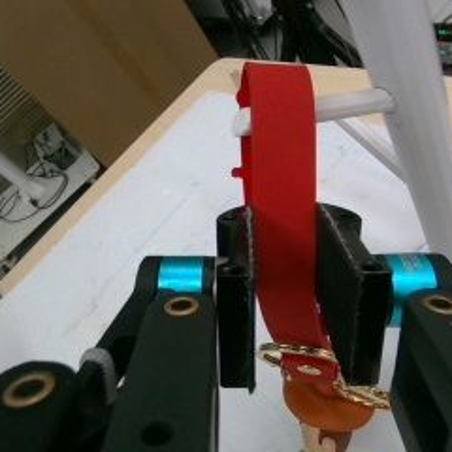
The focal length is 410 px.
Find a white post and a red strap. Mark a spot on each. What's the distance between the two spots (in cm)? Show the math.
White post: pixel (390, 23), depth: about 10.7 cm
Red strap: pixel (277, 170), depth: about 9.6 cm
Gap in the image plane: about 5.0 cm
Depth gap = 10.7 - 9.6 = 1.1 cm
Straight-line distance = sqrt(gap in the image plane^2 + depth gap^2) = sqrt(5.0^2 + 1.1^2) = 5.1 cm
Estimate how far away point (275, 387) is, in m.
0.233
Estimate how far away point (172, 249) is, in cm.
35.7
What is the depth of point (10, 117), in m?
2.174
